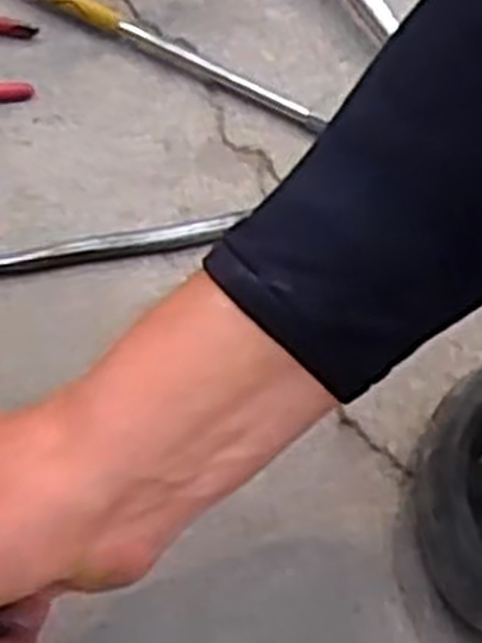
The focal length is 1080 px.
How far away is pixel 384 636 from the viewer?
46.5 centimetres

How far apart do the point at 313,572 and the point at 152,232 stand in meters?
0.173

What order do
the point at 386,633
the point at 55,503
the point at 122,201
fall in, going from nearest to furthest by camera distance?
the point at 55,503 < the point at 386,633 < the point at 122,201

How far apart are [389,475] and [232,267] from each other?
19.9cm

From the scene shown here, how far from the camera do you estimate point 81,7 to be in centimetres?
56.4

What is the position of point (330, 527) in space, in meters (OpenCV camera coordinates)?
(0.038, 0.089, 0.482)

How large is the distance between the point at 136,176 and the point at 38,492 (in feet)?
0.851

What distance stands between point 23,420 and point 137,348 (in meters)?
0.042

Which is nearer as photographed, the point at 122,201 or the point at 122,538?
the point at 122,538

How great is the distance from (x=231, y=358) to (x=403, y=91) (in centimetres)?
9.3

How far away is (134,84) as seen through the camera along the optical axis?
22.11 inches

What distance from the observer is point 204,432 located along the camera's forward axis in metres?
0.325

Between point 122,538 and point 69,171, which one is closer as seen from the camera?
point 122,538

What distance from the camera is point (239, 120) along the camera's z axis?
21.93 inches

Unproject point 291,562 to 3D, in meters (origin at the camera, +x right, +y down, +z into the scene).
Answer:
(0.021, 0.103, 0.474)

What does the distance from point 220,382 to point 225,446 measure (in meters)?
0.021

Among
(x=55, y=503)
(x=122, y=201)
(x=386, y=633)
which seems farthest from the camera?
(x=122, y=201)

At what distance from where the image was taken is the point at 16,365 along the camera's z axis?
496mm

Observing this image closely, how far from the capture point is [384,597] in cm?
47.2

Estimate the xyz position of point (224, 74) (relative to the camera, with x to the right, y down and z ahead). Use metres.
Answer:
(-0.009, -0.131, 0.566)

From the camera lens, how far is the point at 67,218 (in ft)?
1.731

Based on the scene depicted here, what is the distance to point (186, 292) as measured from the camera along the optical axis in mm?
330
